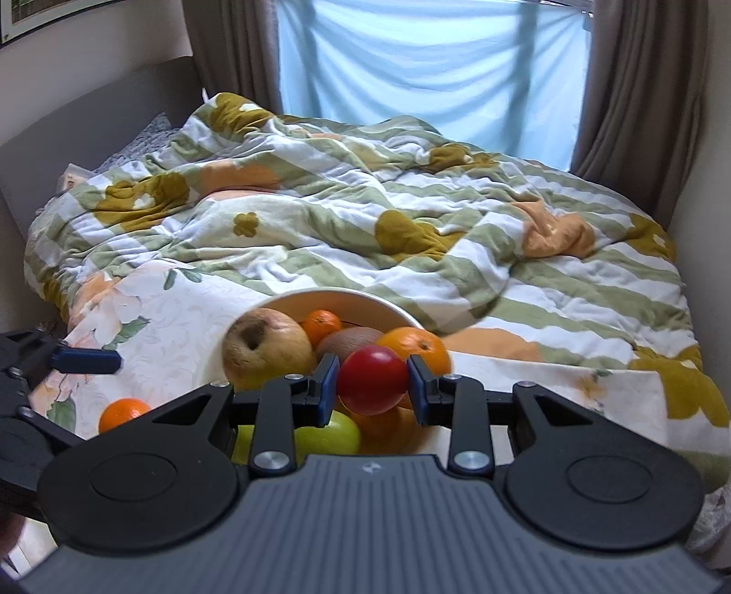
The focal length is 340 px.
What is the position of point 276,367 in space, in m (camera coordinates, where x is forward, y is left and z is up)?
(0.223, 0.064, -0.059)

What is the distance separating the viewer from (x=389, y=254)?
26.22 inches

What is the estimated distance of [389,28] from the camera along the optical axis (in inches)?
42.49

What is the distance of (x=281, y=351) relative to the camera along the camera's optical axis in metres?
0.23

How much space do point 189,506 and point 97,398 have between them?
334mm

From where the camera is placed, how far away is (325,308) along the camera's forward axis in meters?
0.31

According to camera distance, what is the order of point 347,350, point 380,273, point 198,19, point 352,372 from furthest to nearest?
point 198,19, point 380,273, point 347,350, point 352,372

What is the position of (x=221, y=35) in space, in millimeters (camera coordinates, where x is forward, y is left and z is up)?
(1091, 641, 1065)

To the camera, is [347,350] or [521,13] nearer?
[347,350]

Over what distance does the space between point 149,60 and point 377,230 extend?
1.38 metres

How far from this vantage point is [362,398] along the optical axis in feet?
0.42

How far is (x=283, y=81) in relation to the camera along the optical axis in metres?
1.32

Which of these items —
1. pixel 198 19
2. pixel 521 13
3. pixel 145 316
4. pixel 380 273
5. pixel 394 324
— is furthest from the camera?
pixel 198 19

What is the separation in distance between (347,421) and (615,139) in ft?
4.05

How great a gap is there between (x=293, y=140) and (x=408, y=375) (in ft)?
2.79

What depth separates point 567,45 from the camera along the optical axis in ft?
2.84

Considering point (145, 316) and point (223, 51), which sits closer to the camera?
point (145, 316)

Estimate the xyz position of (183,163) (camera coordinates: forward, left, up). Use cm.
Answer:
(93.2, 59.7, 37.5)

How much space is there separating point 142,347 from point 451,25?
4.463 feet

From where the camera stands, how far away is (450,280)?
1.721 feet

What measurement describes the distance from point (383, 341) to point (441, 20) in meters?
1.31

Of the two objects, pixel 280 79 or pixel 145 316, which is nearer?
pixel 145 316

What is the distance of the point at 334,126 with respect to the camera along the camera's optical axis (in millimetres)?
1213
